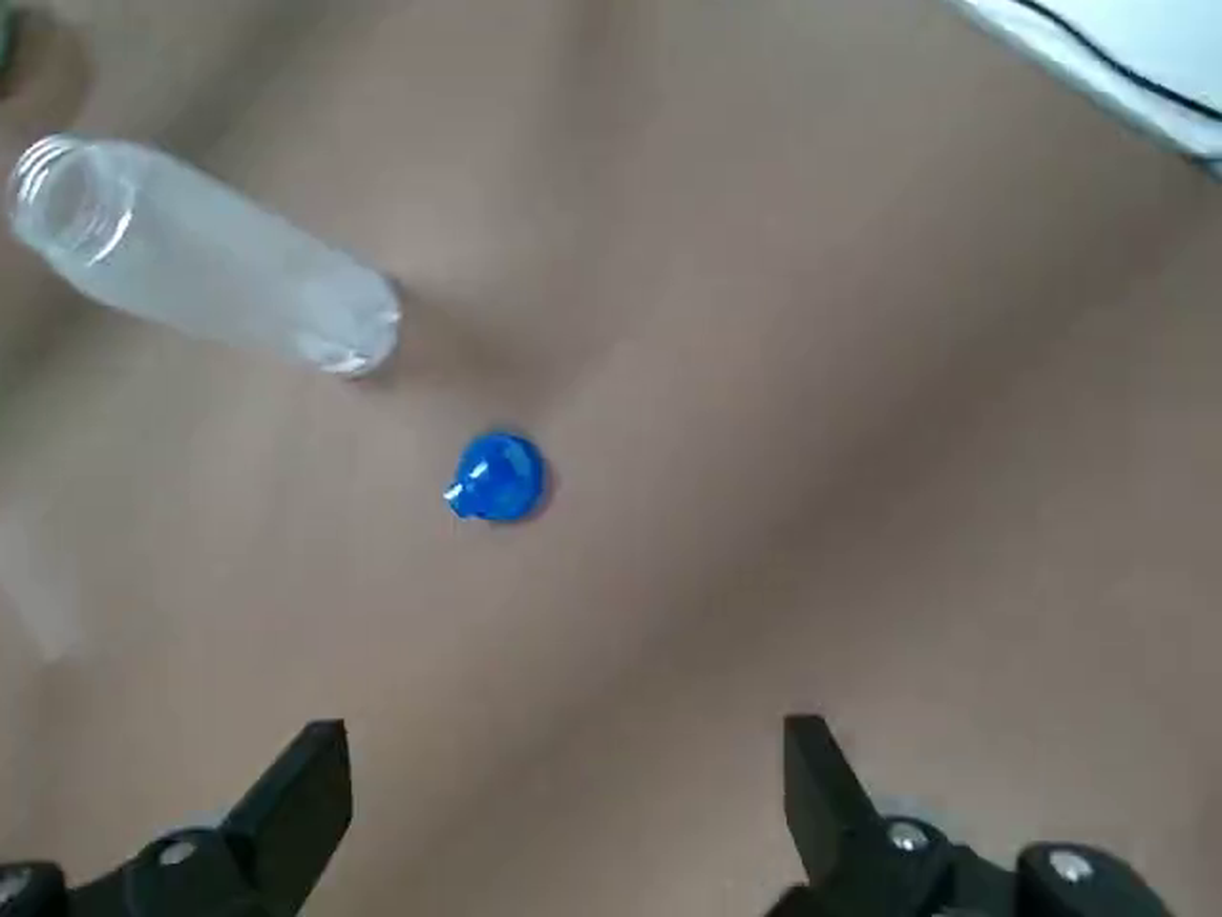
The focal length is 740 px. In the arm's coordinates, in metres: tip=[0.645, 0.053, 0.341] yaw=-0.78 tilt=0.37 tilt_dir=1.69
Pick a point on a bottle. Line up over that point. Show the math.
Bottle: pixel (142, 230)
Going straight down, the gripper lands at: (753, 600)
Error right in the image ~ -0.278 m
Error up in the image ~ 0.197 m
Image right, in the arm's axes = (cos(yaw), sin(yaw)) = (cos(-0.78), sin(-0.78)) = (0.711, -0.703)
Image up, in the arm's axes = (-sin(yaw), cos(yaw)) = (0.703, 0.711)
Move = error right * image right + error up * image up = -0.278 * (0.711, -0.703) + 0.197 * (0.703, 0.711) = (-0.059, 0.336) m
New position = tip + move = (0.645, 0.053) + (-0.059, 0.336) = (0.586, 0.389) m
Length of the move = sqrt((-0.059)**2 + 0.336**2) = 0.341 m
Lined up already (within 0.02 m)? 0.341 >= 0.02, so no
